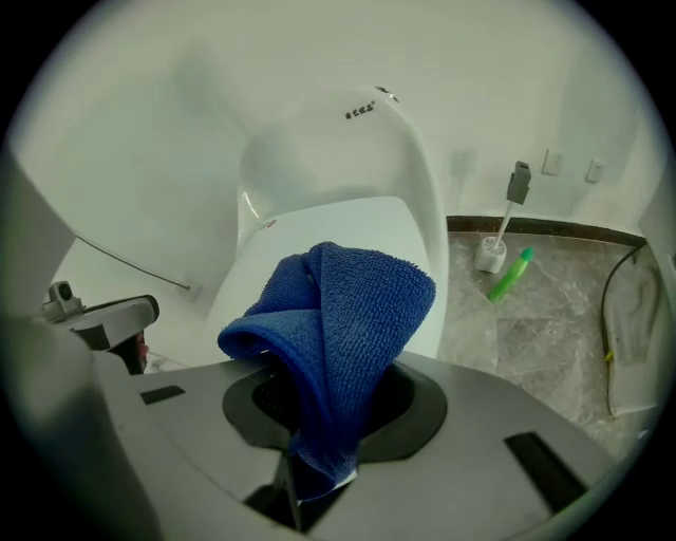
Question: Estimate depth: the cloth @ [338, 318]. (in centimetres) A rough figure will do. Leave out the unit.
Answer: 7

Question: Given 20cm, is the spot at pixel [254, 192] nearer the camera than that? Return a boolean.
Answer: false

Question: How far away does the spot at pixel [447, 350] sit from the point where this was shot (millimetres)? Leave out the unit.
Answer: 432

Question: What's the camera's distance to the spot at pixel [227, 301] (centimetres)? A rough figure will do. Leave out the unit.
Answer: 27

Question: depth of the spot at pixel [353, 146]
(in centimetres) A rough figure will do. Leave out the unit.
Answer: 22

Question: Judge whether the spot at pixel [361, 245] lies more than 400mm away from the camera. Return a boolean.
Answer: false

